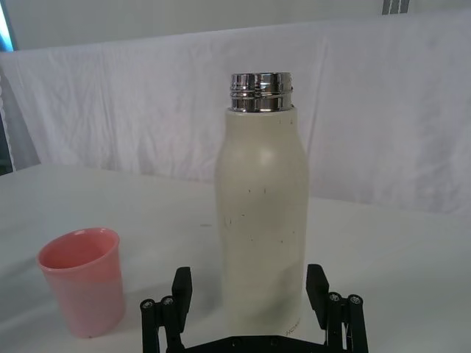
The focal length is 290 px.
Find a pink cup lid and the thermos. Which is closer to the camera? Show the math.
Pink cup lid: pixel (83, 279), depth ≈ 23.9 cm
Thermos: pixel (261, 221), depth ≈ 16.9 cm
Compare the depths: 16.9 < 23.9
Answer: thermos
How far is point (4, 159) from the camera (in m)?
0.994
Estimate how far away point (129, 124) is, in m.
0.753
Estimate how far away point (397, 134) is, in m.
0.520
